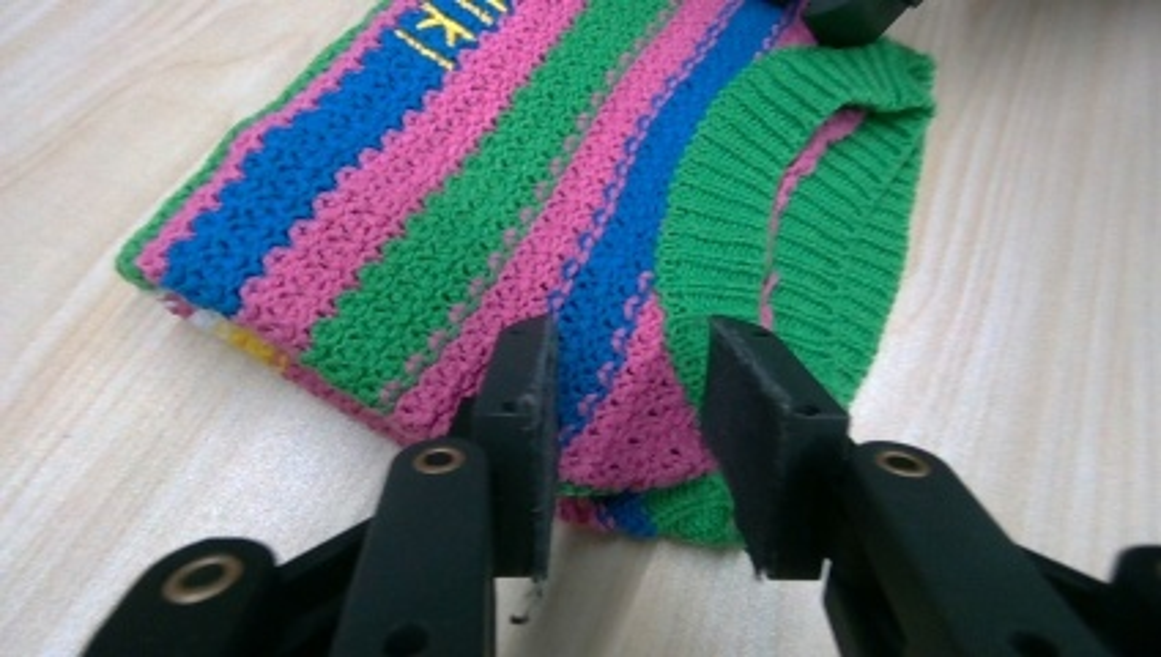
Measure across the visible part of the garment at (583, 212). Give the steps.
Real size ≈ 13.8 cm
Edge pixels: (296, 81), (874, 346)
Size in pixels = sqrt((874 - 296)^2 + (346 - 81)^2) = 636 px
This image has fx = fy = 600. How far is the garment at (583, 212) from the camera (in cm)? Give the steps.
Depth = focal length * real size / size in pixels = 600 * 13.8 / 636 = 13.0 cm
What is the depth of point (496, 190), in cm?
12.7
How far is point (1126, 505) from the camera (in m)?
0.121
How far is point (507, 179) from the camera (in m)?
0.128
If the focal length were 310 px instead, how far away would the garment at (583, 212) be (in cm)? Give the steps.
Depth = focal length * real size / size in pixels = 310 * 13.8 / 636 = 6.7 cm
